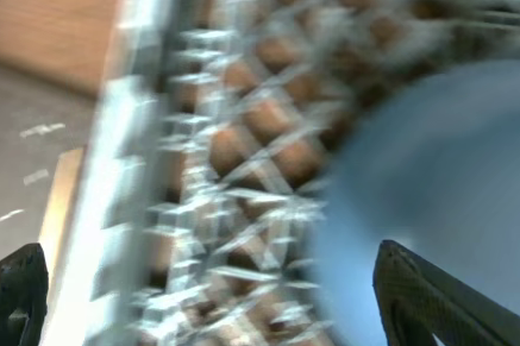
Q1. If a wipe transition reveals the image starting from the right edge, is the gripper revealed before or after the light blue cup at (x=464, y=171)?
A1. After

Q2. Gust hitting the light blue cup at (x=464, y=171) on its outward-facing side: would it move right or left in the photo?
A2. Left

